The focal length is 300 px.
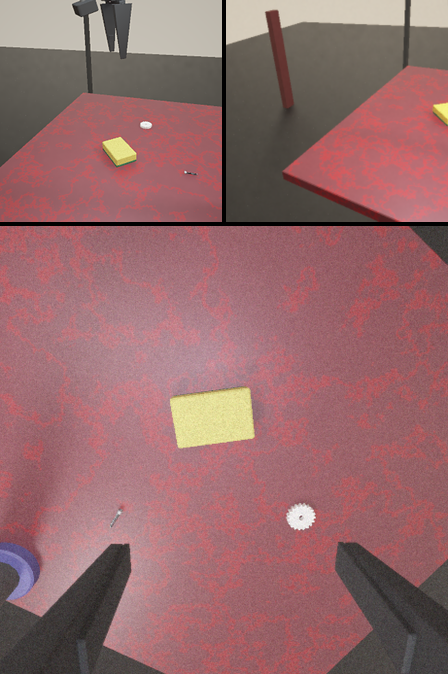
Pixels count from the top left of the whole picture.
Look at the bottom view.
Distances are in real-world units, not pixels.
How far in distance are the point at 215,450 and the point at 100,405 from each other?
0.16 m

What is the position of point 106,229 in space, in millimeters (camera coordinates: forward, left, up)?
(326, 131, 245)

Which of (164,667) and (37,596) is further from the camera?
(164,667)

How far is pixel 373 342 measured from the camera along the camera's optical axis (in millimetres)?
380

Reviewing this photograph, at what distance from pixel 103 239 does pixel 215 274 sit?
0.13m

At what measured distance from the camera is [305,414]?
1.321ft

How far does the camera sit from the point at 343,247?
13.60 inches

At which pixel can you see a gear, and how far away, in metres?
[300, 511], 0.439 metres

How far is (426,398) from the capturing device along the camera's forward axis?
406 mm

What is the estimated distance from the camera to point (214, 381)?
15.07 inches

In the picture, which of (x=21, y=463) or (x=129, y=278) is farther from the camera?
(x=21, y=463)

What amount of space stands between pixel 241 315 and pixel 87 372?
8.01 inches

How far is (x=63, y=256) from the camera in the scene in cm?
33.2

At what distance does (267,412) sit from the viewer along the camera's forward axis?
39.9 centimetres

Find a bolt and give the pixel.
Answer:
[116, 517]

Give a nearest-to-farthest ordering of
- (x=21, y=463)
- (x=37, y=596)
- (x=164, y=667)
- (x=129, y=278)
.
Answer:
(x=129, y=278)
(x=21, y=463)
(x=37, y=596)
(x=164, y=667)

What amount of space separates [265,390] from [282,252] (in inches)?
6.20

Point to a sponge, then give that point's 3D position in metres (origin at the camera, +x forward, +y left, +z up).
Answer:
[213,416], at (0.368, 0.013, 0.041)

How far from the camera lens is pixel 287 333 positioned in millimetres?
370

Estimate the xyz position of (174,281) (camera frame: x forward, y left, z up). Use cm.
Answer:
(34.6, 5.8, 19.7)
